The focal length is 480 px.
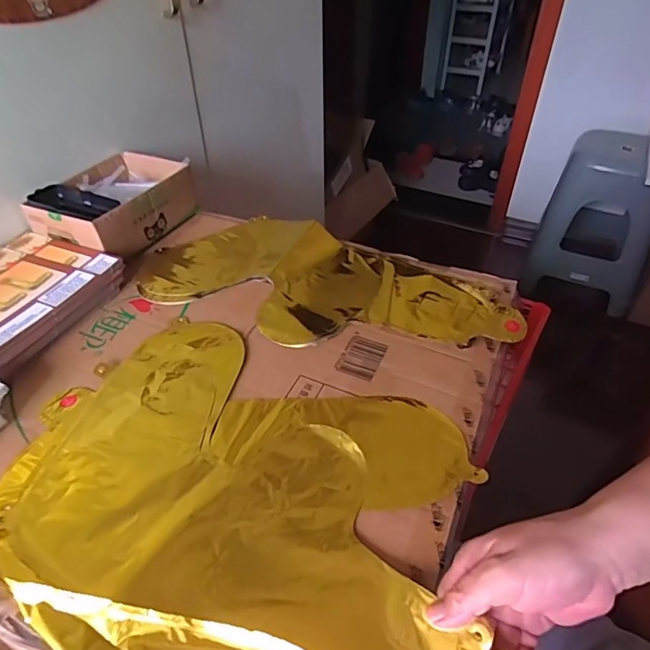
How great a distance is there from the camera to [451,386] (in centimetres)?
46.6

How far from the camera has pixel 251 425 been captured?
42.1 centimetres

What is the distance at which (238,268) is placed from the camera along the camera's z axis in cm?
61.1

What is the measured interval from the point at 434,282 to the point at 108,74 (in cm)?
57.4

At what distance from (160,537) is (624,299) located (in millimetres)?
2053

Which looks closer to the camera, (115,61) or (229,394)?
(229,394)

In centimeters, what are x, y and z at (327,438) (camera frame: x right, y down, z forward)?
(0.2, 9.9, 41.1)

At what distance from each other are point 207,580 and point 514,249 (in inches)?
93.39

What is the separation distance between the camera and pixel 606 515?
282 mm

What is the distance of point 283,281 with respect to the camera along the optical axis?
576 millimetres

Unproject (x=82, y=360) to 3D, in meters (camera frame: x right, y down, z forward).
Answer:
(-0.250, 0.036, 0.489)

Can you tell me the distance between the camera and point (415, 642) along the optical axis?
0.30m

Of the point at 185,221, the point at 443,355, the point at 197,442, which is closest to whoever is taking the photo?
the point at 197,442

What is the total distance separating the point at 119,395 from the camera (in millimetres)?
451

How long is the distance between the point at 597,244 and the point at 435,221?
762 mm

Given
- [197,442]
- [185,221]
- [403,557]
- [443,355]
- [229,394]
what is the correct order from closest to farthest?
[403,557] → [197,442] → [229,394] → [443,355] → [185,221]

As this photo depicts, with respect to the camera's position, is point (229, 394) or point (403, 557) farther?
point (229, 394)

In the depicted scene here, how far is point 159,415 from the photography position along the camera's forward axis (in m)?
0.43

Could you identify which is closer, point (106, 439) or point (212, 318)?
point (106, 439)

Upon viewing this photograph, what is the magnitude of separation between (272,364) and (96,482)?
0.606 feet

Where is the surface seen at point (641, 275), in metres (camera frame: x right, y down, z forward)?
(1.219, -0.189, 1.843)

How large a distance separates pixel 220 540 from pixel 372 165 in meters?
1.95

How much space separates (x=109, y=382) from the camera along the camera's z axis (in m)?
0.46
